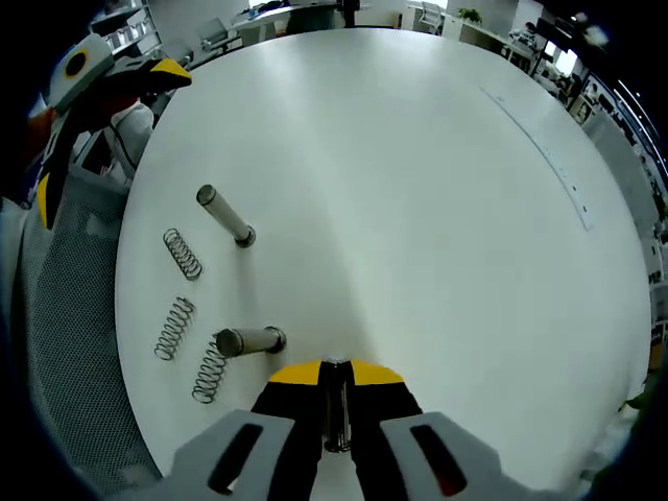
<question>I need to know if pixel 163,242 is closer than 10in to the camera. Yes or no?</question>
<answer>yes</answer>
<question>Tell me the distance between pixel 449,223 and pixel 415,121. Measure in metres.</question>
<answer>0.127m</answer>
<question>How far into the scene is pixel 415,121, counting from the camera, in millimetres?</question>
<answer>193mm</answer>
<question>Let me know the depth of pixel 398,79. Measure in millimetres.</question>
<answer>230mm</answer>
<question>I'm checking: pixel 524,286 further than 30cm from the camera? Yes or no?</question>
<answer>no</answer>
